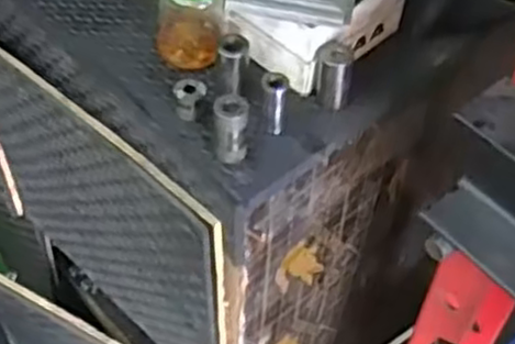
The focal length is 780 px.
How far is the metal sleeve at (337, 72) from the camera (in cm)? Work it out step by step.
Edges: (339, 42), (329, 109)
Physical size ≈ 5.9 cm
Size in pixels = √((339 - 329)² + (109 - 42)²) = 68 px
Depth = focal length × physical size / size in pixels = 780 × 5.9 / 68 = 67.7 cm
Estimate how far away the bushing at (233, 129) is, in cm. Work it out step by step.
Edges: (230, 93), (230, 164)
Physical size ≈ 5.8 cm
Size in pixels = 164 - 93 = 71 px
Depth = focal length × physical size / size in pixels = 780 × 5.8 / 71 = 63.7 cm
